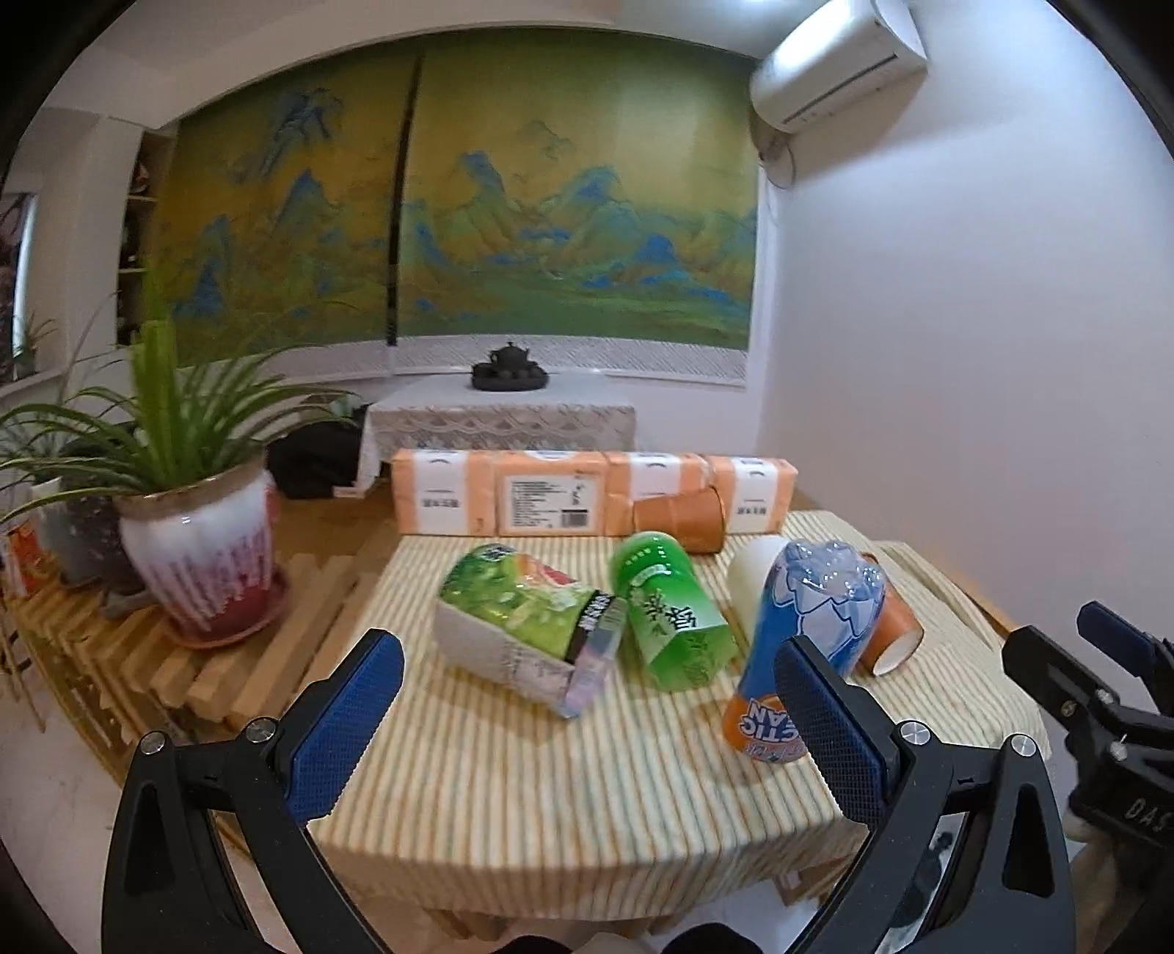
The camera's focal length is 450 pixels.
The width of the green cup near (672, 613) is 58 mm.
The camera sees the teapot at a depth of 1333 mm.
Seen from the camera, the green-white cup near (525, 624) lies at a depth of 239 mm.
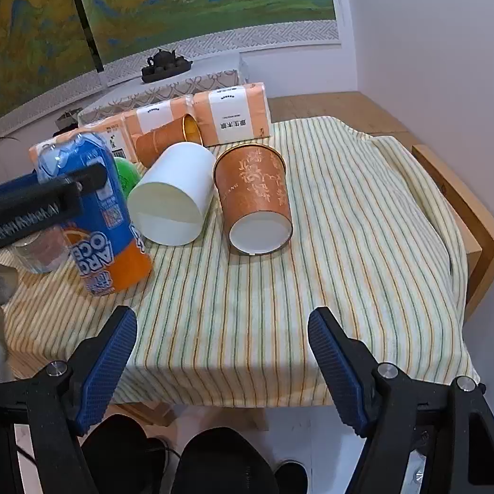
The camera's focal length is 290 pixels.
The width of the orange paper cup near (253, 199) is 57 mm.
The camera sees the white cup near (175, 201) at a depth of 256 mm.
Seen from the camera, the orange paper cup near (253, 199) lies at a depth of 229 mm.
